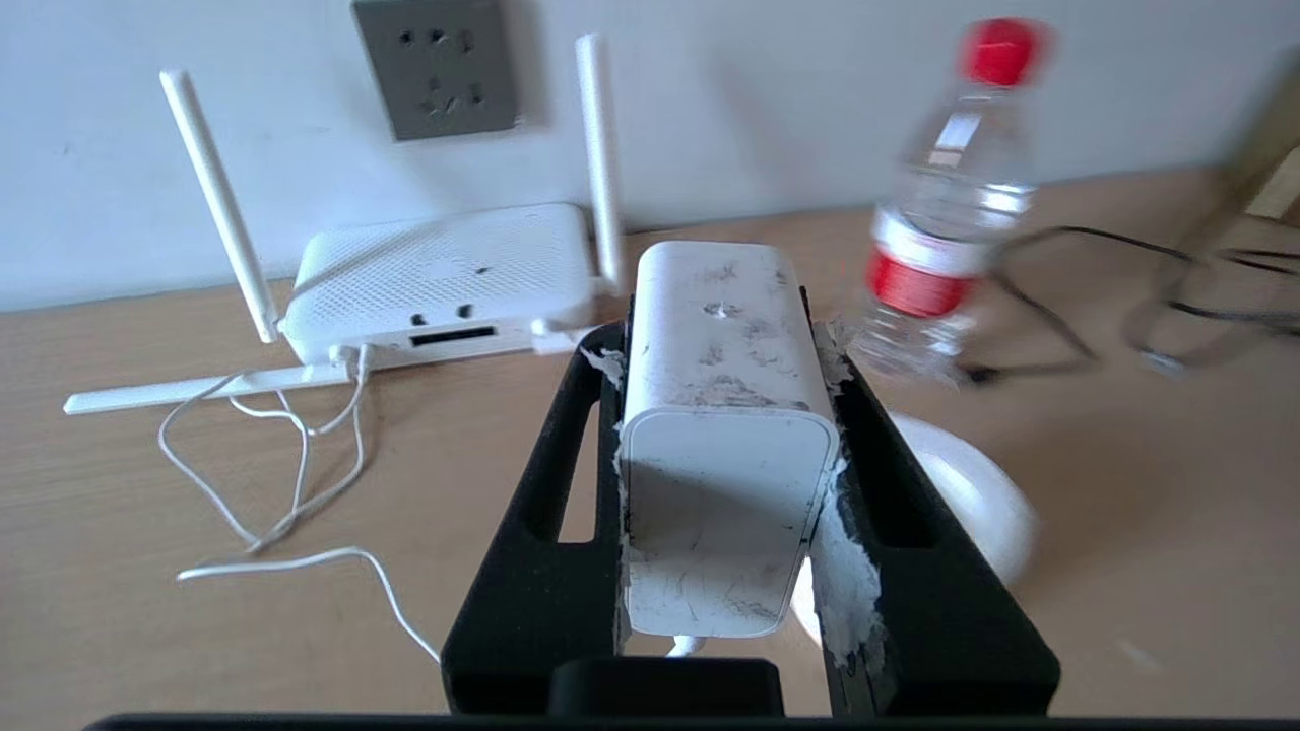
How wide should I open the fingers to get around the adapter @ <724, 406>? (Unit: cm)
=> 2.9 cm
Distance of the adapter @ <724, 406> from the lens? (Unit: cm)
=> 8.5 cm
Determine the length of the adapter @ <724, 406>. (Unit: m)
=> 0.068 m
